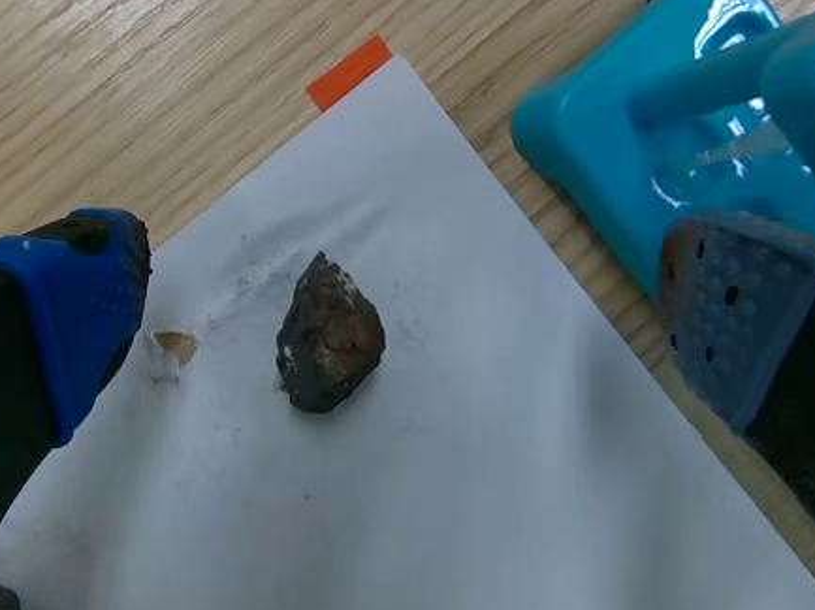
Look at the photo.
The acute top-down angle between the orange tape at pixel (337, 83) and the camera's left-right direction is 38 degrees.
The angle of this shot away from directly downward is 14 degrees.
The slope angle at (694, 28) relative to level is 2 degrees.
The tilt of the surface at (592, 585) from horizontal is 0 degrees.
